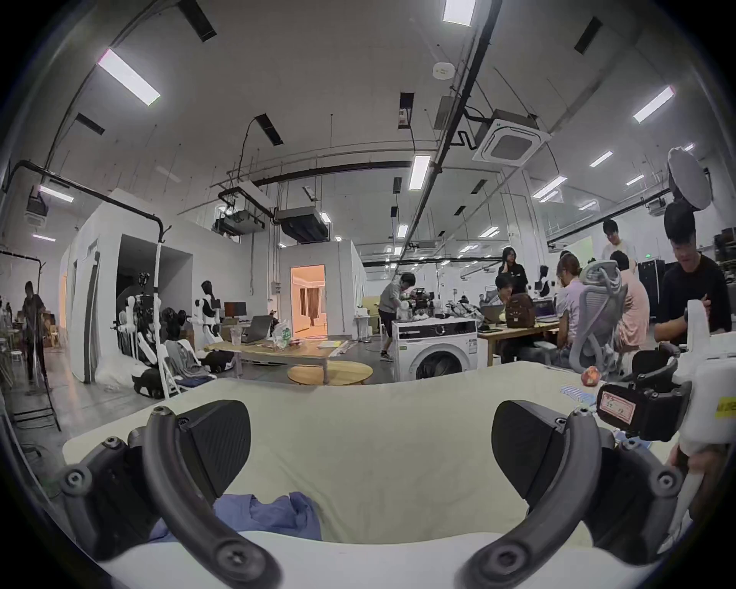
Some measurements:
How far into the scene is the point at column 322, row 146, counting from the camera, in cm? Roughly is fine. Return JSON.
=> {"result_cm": 481}
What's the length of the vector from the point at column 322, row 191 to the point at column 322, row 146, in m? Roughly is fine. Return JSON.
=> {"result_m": 2.23}
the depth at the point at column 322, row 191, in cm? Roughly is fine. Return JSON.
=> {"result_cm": 699}
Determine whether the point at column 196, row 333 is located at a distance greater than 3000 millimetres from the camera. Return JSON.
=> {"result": true}
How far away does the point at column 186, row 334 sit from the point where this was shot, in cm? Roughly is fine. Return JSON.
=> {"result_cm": 347}
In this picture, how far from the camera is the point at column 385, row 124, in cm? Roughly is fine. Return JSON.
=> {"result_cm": 418}
